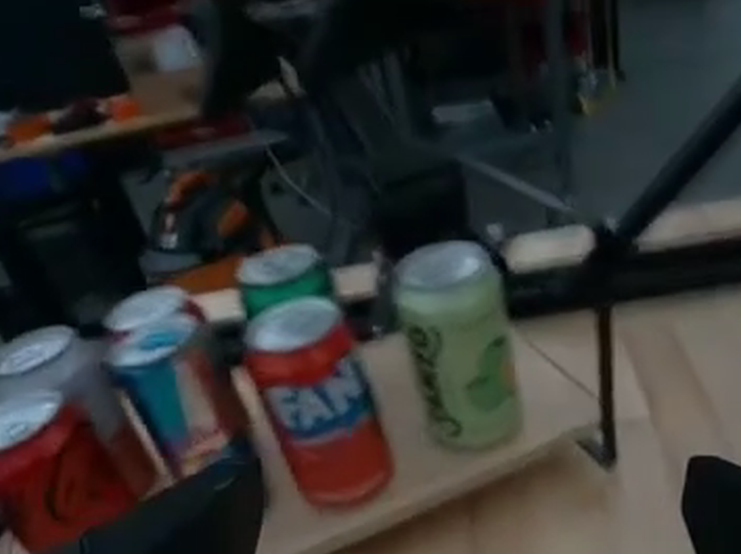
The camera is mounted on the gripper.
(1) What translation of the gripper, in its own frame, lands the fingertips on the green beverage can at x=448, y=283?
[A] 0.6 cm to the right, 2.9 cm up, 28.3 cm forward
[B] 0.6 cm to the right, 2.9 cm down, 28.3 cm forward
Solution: [B] 0.6 cm to the right, 2.9 cm down, 28.3 cm forward
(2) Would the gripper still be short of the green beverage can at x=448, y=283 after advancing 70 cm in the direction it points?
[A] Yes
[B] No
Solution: [B] No
